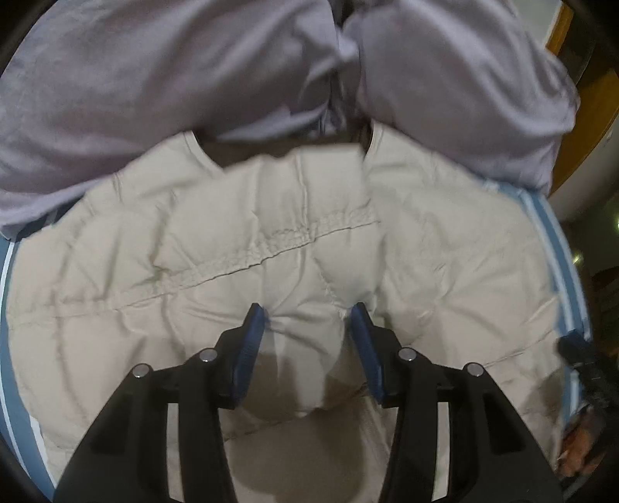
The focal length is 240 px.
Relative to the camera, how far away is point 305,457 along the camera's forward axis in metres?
0.097

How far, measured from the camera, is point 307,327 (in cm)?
11.4

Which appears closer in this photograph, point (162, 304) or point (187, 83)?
point (162, 304)

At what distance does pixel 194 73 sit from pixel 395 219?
217 millimetres

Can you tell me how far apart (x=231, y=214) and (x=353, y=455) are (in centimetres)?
15.8

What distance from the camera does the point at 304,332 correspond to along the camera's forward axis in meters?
0.113

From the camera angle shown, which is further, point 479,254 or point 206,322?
point 479,254

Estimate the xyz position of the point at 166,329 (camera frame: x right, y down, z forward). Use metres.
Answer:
(-0.079, 0.042, 0.111)

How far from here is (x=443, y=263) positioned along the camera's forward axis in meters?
0.164

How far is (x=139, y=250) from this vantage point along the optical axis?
0.124 m

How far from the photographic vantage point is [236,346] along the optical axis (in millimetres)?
81

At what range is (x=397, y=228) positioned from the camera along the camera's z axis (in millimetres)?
170

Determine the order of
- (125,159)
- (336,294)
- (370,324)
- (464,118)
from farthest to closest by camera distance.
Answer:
1. (464,118)
2. (125,159)
3. (336,294)
4. (370,324)

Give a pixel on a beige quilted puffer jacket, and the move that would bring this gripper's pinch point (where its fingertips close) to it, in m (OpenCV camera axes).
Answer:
[270, 240], offset (-0.019, -0.041, -0.008)

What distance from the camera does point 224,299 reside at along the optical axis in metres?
0.118

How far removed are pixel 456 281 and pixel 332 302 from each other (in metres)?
0.108

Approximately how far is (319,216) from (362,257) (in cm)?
3.1

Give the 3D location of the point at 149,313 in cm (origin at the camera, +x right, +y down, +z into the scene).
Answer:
(-9.3, 3.6, 11.4)
